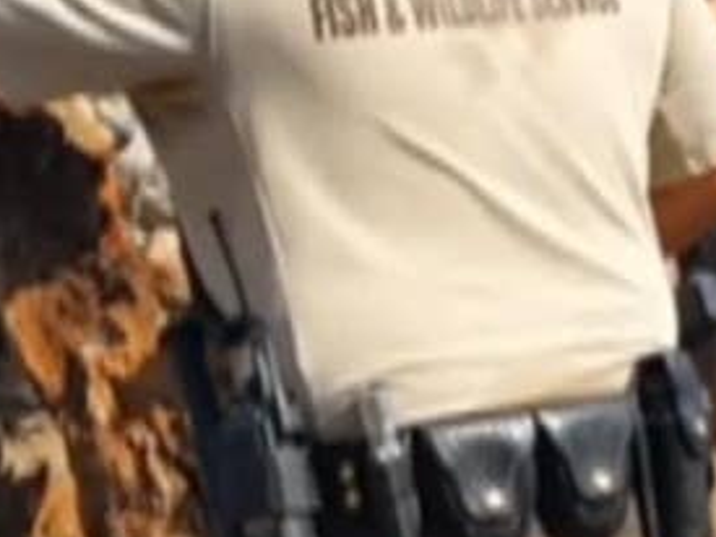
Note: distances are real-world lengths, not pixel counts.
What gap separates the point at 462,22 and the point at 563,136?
16 cm

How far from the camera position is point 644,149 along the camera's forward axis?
13.4 feet

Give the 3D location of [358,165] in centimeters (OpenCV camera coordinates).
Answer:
(0, -10, 393)

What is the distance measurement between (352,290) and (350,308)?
2cm

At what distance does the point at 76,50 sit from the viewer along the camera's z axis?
3.92 m

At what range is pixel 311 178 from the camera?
3933mm

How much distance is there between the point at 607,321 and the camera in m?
4.01

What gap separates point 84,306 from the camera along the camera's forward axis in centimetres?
810

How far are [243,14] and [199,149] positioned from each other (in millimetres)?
171

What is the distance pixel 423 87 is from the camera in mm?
3929

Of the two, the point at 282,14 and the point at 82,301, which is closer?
the point at 282,14

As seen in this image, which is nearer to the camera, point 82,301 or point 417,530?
point 417,530

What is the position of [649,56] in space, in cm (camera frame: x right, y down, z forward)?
(30, -22, 408)

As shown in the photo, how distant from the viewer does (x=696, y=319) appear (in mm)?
7077

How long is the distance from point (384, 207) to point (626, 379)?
312mm

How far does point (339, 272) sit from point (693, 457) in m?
0.41

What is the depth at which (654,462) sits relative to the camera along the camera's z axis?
13.2 feet

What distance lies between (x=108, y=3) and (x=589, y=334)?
0.58 m

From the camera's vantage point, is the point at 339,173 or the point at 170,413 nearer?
the point at 339,173

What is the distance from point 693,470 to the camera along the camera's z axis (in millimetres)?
4029

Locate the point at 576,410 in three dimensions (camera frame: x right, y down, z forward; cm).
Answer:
(22, 14, 397)
